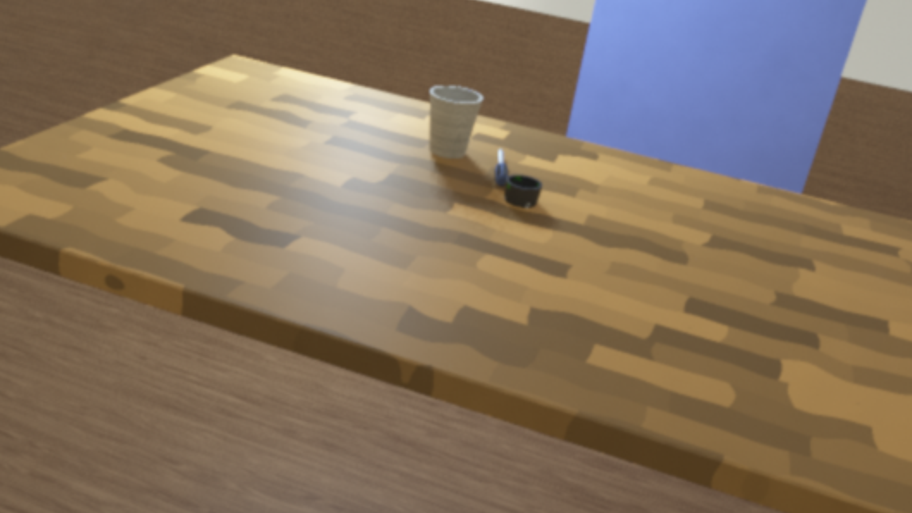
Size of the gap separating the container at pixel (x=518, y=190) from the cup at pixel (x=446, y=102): 11cm
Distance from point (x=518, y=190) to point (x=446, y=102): 16cm
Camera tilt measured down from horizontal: 27°
